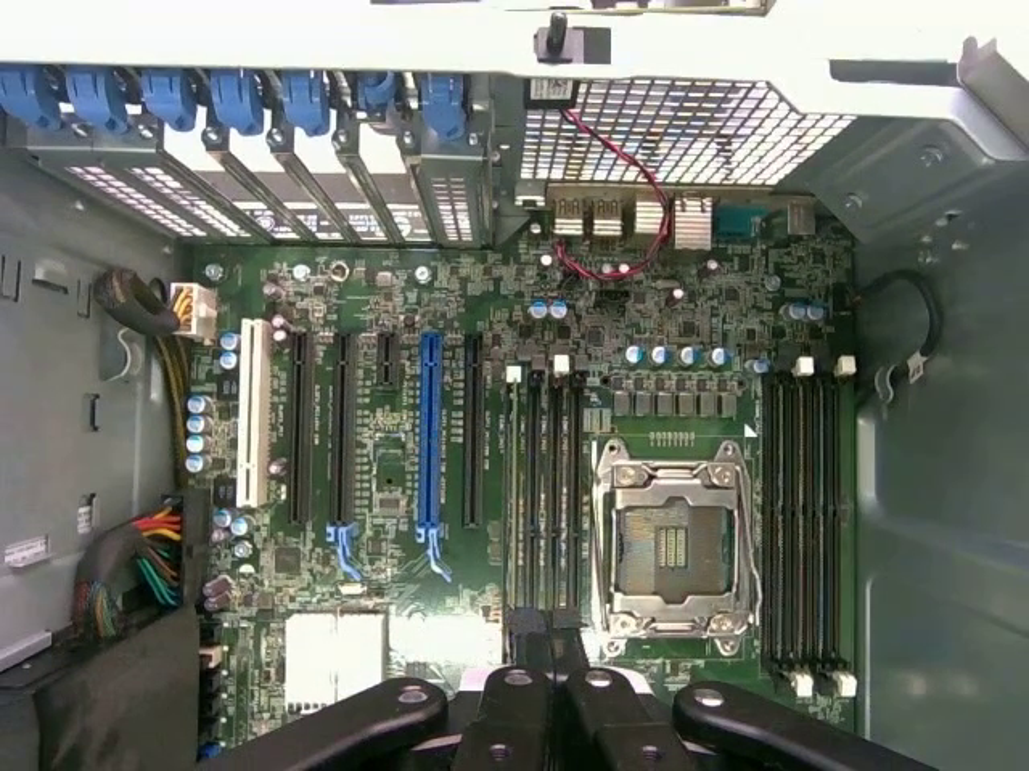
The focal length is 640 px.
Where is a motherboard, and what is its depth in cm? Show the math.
Location: (447, 440)
Endpoints: (211, 488), (853, 470)
Span in pixels = sqrt((853 - 211)^2 + (488 - 470)^2) = 642 px
True span: about 30.9 cm
Depth = focal length * true span / span in pixels = 640 * 30.9 / 642 = 30.8 cm
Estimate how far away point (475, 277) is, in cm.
30.9
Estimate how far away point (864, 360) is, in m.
0.307
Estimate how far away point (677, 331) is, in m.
0.310
